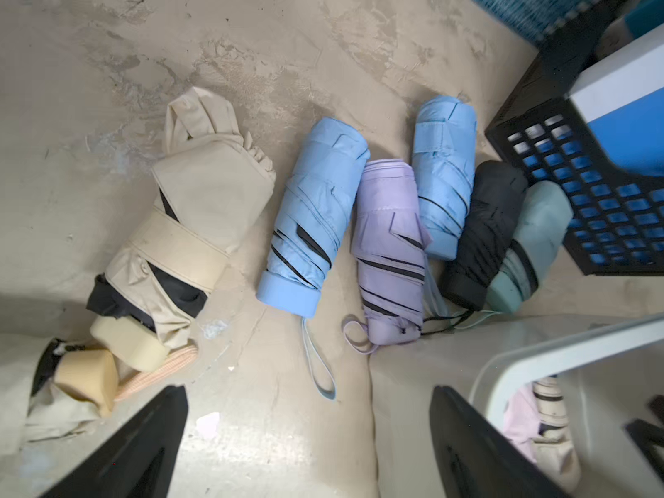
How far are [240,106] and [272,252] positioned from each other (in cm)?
13.1

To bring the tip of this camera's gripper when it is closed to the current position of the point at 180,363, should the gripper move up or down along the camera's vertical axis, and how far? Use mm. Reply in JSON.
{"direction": "down", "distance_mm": 35}

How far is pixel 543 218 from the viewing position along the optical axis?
348mm

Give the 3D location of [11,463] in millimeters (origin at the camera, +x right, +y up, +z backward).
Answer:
(-206, -129, -166)

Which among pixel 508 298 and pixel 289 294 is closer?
pixel 289 294

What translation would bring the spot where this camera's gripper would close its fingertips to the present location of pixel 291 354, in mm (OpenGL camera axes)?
(-29, -39, -151)

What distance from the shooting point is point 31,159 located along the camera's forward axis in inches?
7.08

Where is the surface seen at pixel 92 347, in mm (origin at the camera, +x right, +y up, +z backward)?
(-159, -61, -175)

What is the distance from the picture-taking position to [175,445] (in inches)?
3.21

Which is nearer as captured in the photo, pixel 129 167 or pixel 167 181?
pixel 167 181

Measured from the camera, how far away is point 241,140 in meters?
0.193

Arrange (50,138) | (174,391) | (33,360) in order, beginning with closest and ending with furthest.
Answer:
(174,391) < (33,360) < (50,138)

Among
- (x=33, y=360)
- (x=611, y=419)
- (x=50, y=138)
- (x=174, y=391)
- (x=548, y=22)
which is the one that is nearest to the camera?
(x=174, y=391)

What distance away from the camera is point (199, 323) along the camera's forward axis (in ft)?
0.718

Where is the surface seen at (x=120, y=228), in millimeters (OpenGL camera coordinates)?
(-162, 14, -200)

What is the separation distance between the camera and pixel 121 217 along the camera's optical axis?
201 mm

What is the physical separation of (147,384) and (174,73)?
23.5cm

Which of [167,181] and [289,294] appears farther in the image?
[289,294]

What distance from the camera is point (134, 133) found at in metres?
0.208

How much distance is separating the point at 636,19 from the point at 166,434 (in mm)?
542

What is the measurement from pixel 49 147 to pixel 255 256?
166 millimetres

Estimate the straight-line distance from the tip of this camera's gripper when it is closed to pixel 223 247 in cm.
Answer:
12.9

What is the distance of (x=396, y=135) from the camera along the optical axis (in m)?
0.318

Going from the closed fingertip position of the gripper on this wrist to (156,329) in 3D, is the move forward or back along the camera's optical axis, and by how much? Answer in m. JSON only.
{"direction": "forward", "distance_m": 0.075}

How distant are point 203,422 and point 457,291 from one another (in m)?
0.260

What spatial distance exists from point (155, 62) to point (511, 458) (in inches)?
12.16

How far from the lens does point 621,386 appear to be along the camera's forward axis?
0.308m
